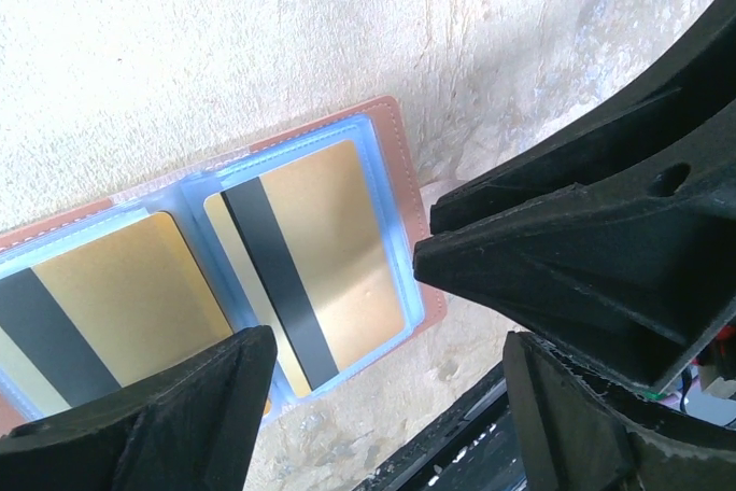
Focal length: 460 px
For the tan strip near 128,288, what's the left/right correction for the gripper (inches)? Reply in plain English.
I need to move sideways to line up with the tan strip near 128,288, and the move is 3.2 inches to the left.
